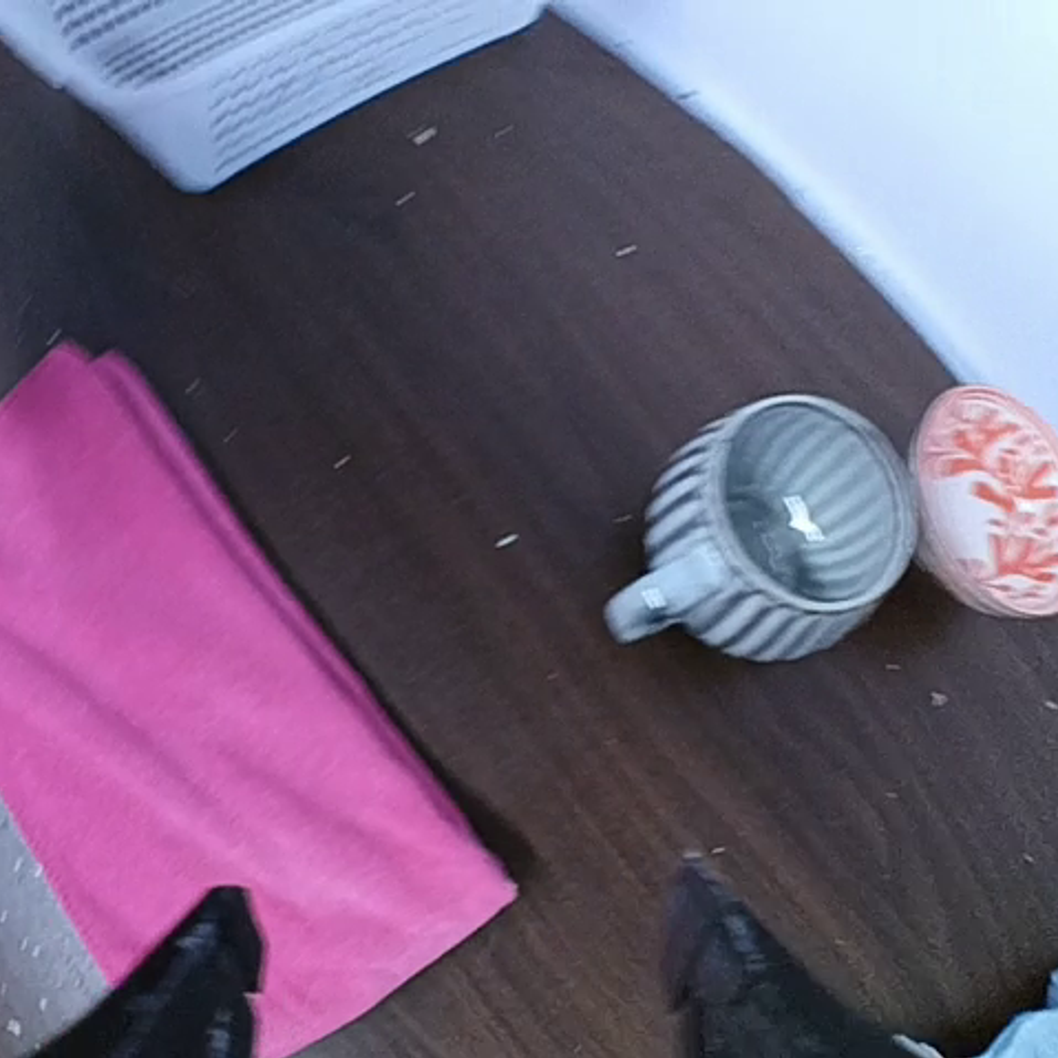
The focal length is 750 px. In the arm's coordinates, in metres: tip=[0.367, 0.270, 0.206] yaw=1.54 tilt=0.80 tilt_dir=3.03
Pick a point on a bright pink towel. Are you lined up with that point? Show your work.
Bright pink towel: pixel (180, 741)
Going straight down, the gripper lands at: (427, 858)
Offset right in the picture ≈ -0.094 m
Offset up in the picture ≈ 0.041 m
Picture right, in the arm's axes = (cos(yaw), sin(yaw)) = (cos(1.54), sin(1.54)) = (0.031, 1.000)
Picture up, in the arm's axes = (-sin(yaw), cos(yaw)) = (-1.000, 0.031)
Move = offset right × picture right + offset up × picture up = -0.094 × (0.031, 1.000) + 0.041 × (-1.000, 0.031) = (-0.044, -0.093) m
Goal = tip + move = (0.367, 0.270) + (-0.044, -0.093) = (0.323, 0.177) m
Length of the move = √((-0.044)² + (-0.093)²) = 0.103 m
Lined up (within 0.02 m)? 0.103 ≥ 0.02, so no
